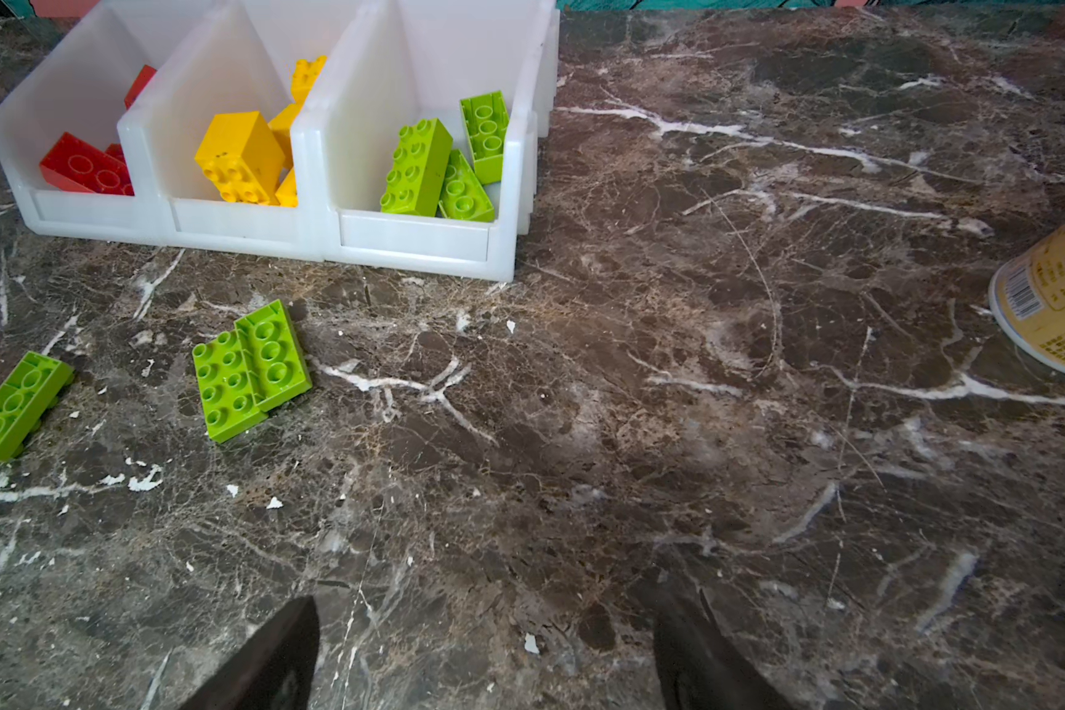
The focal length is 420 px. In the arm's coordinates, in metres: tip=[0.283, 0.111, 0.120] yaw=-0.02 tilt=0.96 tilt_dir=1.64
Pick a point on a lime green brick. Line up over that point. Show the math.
Lime green brick: pixel (267, 337)
Going straight down, the gripper lands at: (509, 618)
Gap right in the image ≈ -0.144 m
Gap up in the image ≈ 0.145 m
Image right, in the arm's axes = (cos(yaw), sin(yaw)) = (cos(-0.02), sin(-0.02)) = (1.000, -0.020)
Image up, in the arm's axes = (-sin(yaw), cos(yaw)) = (0.020, 1.000)
Move = gap right · image right + gap up · image up = -0.144 · (1.000, -0.020) + 0.145 · (0.020, 1.000) = (-0.141, 0.148) m
Goal = tip + move = (0.283, 0.111) + (-0.141, 0.148) = (0.142, 0.259) m
Distance to move = √((-0.141)² + 0.148²) = 0.204 m
Lined up to begin with (within 0.02 m)? 0.204 ≥ 0.02, so no
